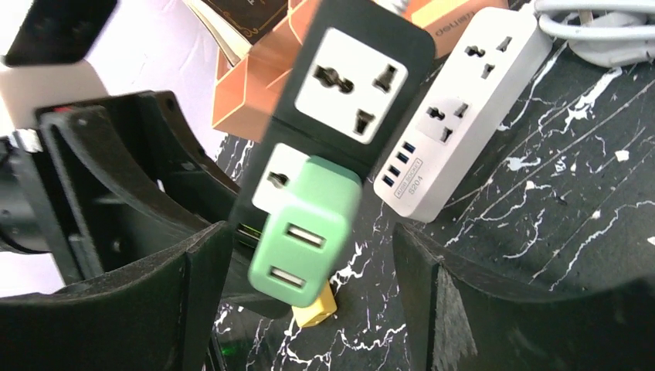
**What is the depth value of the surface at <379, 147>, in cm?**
13.6 cm

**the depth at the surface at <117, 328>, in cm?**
6.7 cm

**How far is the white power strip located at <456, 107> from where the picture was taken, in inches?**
9.4 in

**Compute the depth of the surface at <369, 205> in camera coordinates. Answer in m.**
0.322 m

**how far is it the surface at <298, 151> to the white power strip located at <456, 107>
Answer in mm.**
149 mm

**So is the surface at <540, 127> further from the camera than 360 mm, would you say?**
No

